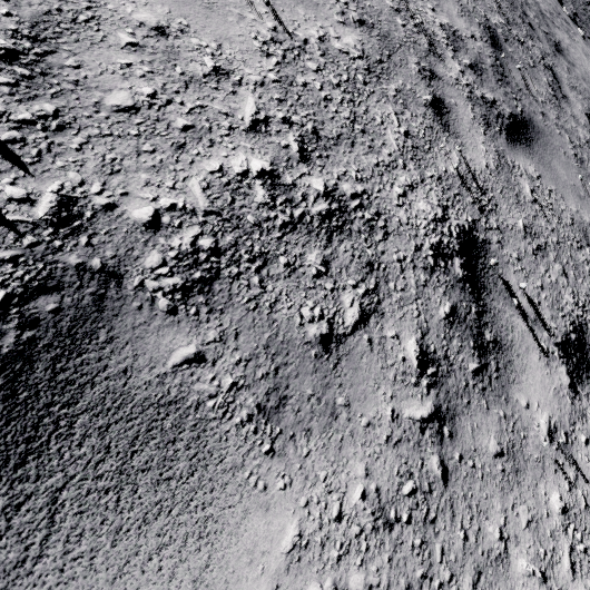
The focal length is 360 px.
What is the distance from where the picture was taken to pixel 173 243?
1218 millimetres

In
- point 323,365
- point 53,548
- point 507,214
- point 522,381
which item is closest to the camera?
point 53,548

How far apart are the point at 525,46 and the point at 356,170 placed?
5661 mm

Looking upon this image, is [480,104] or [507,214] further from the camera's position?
[480,104]

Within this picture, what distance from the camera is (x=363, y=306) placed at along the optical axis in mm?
1519

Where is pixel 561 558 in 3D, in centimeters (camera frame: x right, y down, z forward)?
(119, 118, 148)

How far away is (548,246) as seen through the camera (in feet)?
8.96

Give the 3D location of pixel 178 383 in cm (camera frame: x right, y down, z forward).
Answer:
(-34, 26, 104)

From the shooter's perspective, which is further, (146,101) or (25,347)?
(146,101)

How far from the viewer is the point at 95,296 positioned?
104 centimetres

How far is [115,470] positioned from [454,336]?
153 cm

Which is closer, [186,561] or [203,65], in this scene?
[186,561]

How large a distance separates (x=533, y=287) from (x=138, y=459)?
2526 millimetres

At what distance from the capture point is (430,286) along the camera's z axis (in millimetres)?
1799

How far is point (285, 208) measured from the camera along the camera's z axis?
1527mm

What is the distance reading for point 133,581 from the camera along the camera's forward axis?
32.3 inches

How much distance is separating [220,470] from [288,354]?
427mm

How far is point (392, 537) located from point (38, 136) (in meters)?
1.71

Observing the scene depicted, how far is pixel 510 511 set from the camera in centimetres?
146

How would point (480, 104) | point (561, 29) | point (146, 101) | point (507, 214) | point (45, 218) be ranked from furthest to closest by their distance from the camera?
1. point (561, 29)
2. point (480, 104)
3. point (507, 214)
4. point (146, 101)
5. point (45, 218)

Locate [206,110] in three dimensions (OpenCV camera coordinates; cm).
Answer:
(-36, -76, 153)

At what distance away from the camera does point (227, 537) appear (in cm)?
94

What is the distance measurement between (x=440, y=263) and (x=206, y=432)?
1.50 metres
